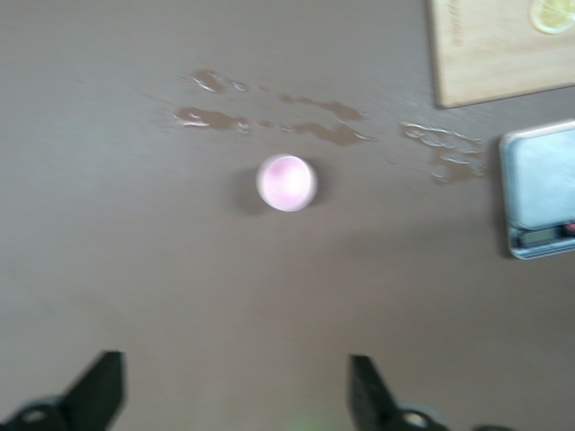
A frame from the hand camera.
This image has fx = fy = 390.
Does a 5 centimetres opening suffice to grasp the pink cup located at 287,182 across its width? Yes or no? no
